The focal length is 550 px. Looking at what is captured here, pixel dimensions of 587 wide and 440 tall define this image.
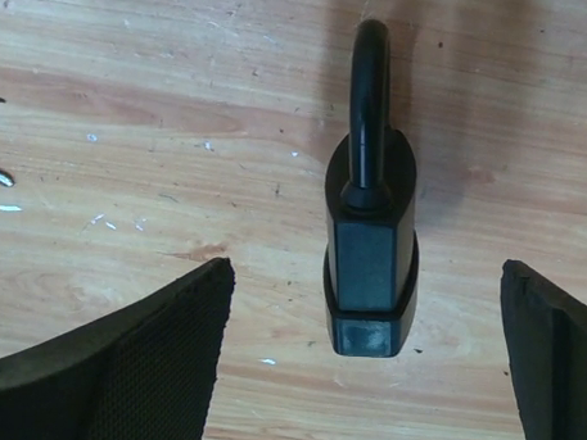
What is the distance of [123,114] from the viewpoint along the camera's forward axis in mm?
192

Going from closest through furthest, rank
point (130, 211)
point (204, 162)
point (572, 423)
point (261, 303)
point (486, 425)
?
point (572, 423)
point (204, 162)
point (130, 211)
point (261, 303)
point (486, 425)

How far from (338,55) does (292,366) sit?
0.159 m

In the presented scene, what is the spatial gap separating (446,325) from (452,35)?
5.09 inches

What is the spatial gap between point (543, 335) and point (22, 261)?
0.711 ft

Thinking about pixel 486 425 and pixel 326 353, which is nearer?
pixel 326 353

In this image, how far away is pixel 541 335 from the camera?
0.102 metres

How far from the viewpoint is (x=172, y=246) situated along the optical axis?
0.229 m

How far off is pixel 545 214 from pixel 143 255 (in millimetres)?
157

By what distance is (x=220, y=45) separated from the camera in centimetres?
16.9

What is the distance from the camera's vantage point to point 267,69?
0.562ft

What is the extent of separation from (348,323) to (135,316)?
65mm

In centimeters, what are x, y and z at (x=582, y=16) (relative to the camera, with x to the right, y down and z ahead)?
(8.0, -5.7, 14.1)

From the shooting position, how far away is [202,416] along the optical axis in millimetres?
132

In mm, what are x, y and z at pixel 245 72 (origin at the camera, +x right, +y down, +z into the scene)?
(-14, -45, 173)

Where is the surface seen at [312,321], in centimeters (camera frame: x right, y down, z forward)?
(0.9, 4.4, 24.5)

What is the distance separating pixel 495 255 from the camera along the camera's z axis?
20.3 centimetres

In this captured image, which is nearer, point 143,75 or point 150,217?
point 143,75

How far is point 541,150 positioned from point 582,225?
0.124 feet

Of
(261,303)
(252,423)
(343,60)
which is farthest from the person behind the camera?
(252,423)

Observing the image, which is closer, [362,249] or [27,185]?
[362,249]

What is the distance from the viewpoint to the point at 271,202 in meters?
0.205

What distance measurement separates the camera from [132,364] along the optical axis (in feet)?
0.316
